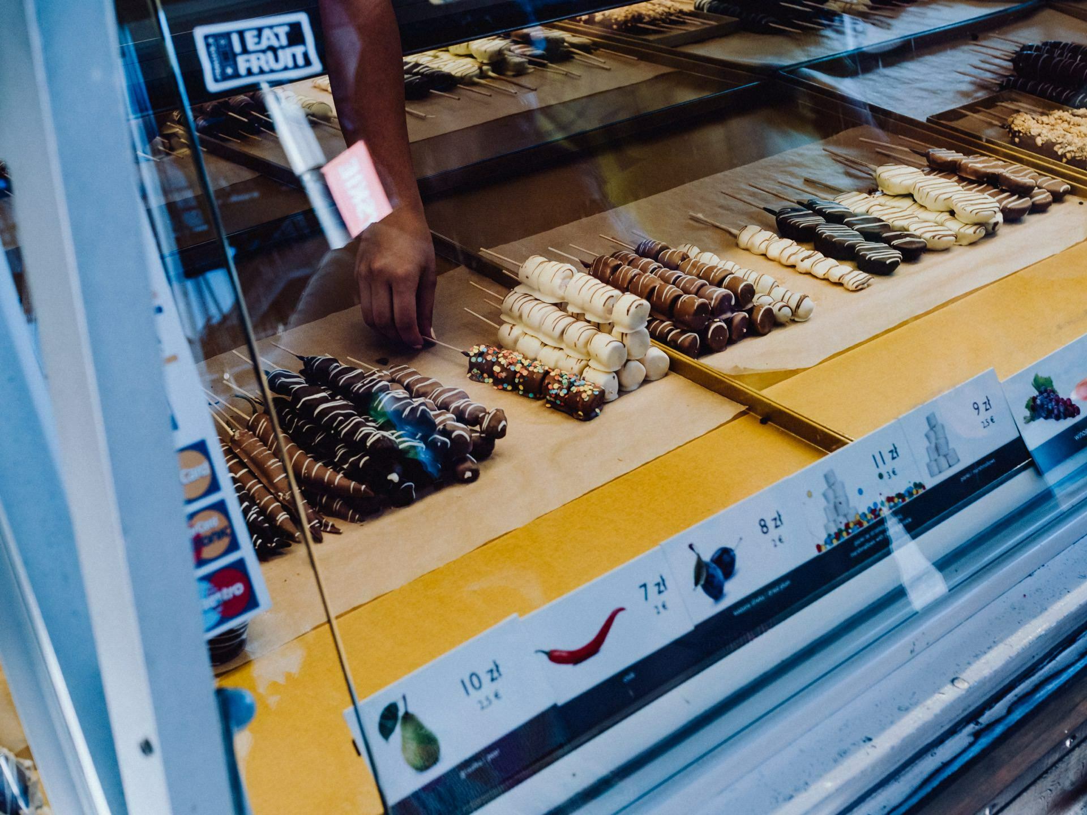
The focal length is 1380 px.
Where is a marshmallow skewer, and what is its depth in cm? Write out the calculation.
Location: (792, 256)
Edges: (688, 214), (871, 284)
Apparent size = √((871 − 688)² + (284 − 214)²) = 196 px
Real size ≈ 22.7 cm
Distance from the camera = focal length × real size / apparent size = 1380 × 22.7 / 196 = 159.8 cm
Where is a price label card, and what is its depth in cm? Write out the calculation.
Location: (452, 708)
Edges: (374, 760), (530, 656)
Apparent size = √((530 − 374)² + (760 − 656)²) = 187 px
Real size ≈ 12.4 cm
Distance from the camera = focal length × real size / apparent size = 1380 × 12.4 / 187 = 91.5 cm
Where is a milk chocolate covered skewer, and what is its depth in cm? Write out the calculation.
Location: (535, 381)
Edges: (469, 355), (602, 407)
Apparent size = √((602 − 469)² + (407 − 355)²) = 143 px
Real size ≈ 13.8 cm
Distance from the camera = focal length × real size / apparent size = 1380 × 13.8 / 143 = 133.2 cm
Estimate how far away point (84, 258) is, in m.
0.717
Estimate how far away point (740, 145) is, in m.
1.768
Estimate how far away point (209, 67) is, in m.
0.967
